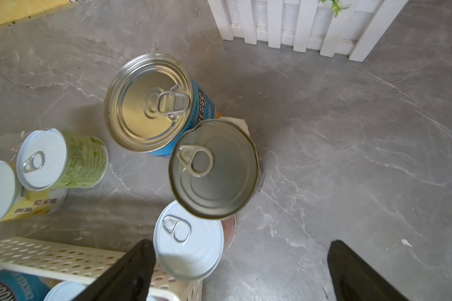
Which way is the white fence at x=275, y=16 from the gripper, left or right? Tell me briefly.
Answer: Right, judging by the image.
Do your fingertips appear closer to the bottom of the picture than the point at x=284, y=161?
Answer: Yes.
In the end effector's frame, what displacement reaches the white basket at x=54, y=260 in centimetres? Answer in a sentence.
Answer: It needs 22.1 cm to the left, 12.8 cm down and 7.7 cm forward.
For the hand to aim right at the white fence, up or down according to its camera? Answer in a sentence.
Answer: I'd say up.
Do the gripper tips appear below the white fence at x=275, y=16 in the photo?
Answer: Yes.
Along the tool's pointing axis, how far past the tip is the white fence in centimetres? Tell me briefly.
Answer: Roughly 20.0 cm ahead of the tips.
